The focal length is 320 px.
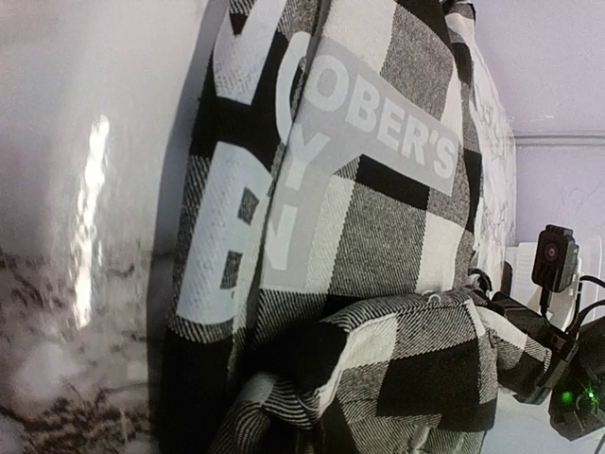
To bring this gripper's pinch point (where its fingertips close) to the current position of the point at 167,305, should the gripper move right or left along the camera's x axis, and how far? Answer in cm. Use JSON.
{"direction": "left", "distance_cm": 3.4}

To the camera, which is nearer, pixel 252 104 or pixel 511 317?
pixel 252 104

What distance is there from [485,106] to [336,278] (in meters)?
0.351

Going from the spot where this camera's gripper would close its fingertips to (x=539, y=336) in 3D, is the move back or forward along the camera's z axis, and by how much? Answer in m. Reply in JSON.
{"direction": "forward", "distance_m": 0.110}

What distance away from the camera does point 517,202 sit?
0.623m

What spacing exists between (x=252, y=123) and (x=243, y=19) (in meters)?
0.026

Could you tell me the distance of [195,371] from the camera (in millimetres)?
63

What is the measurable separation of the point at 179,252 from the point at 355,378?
0.063 meters

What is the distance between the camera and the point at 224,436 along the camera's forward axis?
0.204 ft

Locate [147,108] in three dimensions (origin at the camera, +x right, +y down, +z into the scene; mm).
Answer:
(-36, -28, 62)

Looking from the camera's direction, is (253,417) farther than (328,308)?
No

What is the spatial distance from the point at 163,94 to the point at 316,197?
1.87 inches

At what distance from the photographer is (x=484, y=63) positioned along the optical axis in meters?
0.349

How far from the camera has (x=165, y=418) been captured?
65mm

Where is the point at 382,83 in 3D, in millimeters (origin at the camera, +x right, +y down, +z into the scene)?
(25, -50, 96)

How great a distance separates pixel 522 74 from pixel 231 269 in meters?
0.547

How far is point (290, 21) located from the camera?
0.225 feet

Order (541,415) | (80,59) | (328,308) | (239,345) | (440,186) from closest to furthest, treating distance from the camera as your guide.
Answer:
(80,59) → (239,345) → (328,308) → (440,186) → (541,415)

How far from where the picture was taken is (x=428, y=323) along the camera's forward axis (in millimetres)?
99

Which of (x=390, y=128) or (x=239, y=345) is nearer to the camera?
(x=239, y=345)

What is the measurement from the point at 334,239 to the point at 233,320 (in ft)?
0.123

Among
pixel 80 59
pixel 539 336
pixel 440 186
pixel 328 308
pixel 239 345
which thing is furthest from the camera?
pixel 539 336

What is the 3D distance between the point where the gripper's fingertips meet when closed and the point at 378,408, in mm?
23

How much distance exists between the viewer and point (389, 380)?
95mm

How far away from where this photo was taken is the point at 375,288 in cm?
10.5

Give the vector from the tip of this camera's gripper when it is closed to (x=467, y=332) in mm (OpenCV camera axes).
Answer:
(57, -17, 10)

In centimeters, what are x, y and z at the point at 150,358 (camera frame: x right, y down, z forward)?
(-3.8, 3.0, 6.6)
